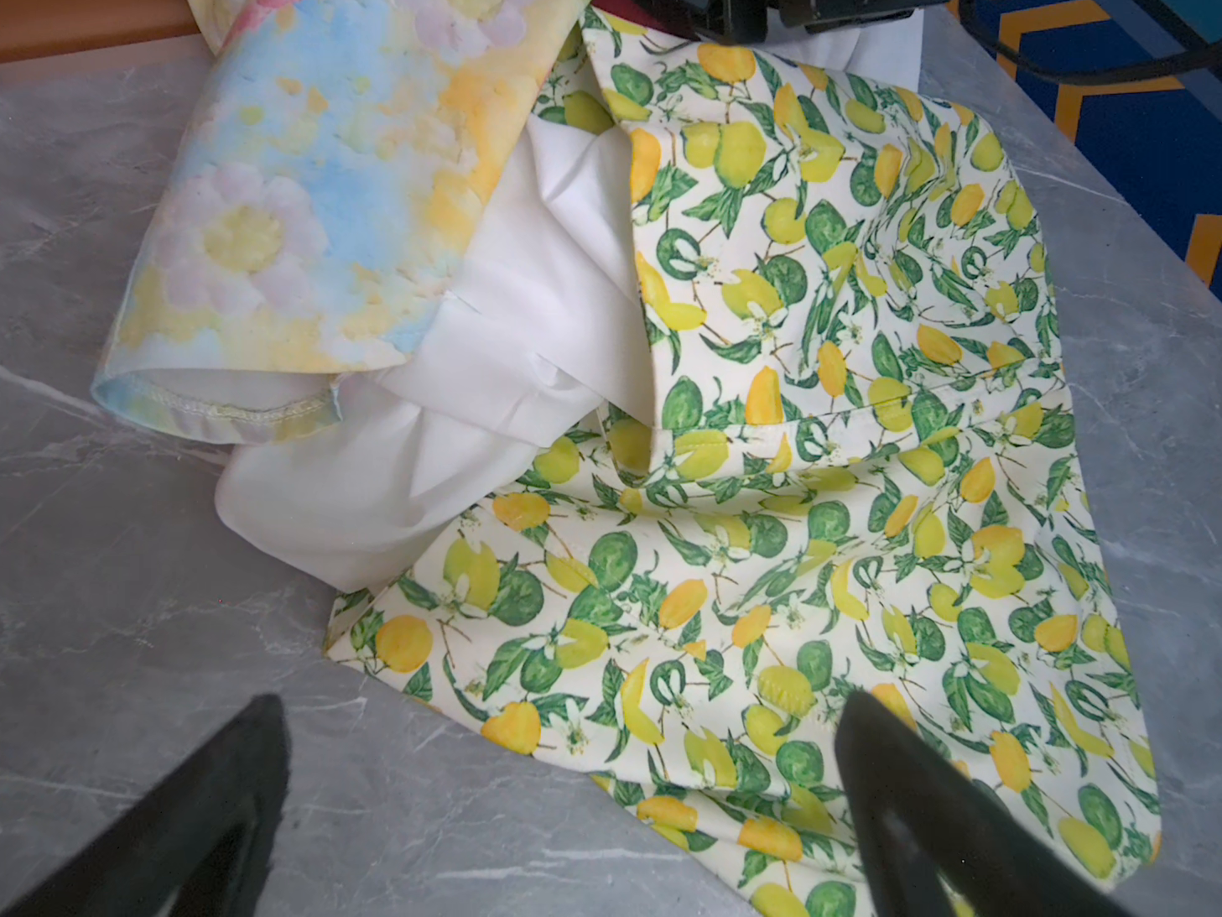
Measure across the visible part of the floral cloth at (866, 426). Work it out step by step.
Actual span ≈ 38.4 cm
Edges: (695, 858), (986, 126)
Span in the image = sqrt((986 - 695)^2 + (858 - 126)^2) = 788 px
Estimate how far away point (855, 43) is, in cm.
29.9
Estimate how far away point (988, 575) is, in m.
0.30
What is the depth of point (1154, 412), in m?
0.39
